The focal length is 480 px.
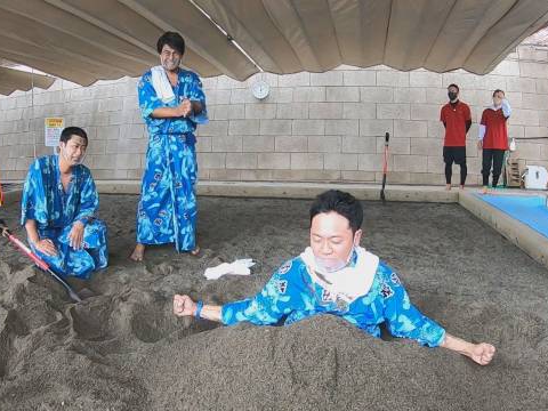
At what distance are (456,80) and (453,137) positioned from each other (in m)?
2.67

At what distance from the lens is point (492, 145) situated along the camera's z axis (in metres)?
6.11

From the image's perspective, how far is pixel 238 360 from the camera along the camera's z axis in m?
1.57

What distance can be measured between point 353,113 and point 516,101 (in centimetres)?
290

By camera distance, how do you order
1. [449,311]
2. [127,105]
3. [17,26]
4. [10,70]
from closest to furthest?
[449,311] → [17,26] → [10,70] → [127,105]

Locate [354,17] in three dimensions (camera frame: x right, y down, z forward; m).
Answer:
(0.69, -1.61, 4.09)

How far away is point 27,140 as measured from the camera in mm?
10779

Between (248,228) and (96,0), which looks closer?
(96,0)

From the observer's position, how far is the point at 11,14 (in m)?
4.09

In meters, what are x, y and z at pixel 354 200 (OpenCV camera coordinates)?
(0.28, -0.02, 1.67)

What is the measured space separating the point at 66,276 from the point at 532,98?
8274 mm

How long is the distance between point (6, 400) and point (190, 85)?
2391mm

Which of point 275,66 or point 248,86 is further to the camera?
point 248,86

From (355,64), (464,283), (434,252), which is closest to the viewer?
(464,283)

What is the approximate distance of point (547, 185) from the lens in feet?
26.6

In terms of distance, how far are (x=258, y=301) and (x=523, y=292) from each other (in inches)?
65.7

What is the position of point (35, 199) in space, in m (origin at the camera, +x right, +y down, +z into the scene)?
(-1.33, -0.04, 2.77)

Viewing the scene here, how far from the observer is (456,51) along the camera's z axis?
4.93 meters

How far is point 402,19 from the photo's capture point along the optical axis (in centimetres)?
411

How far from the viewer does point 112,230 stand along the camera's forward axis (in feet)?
14.5

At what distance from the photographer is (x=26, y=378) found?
5.18 feet

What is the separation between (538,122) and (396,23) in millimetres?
5446

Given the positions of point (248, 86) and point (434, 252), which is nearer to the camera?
point (434, 252)
